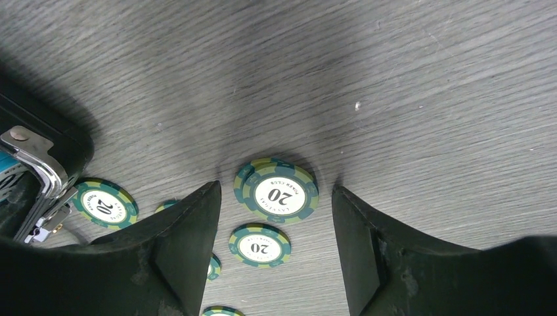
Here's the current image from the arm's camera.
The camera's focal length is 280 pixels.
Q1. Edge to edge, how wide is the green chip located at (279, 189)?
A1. ~4.0 centimetres

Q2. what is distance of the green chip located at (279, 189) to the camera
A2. ~14.8 centimetres

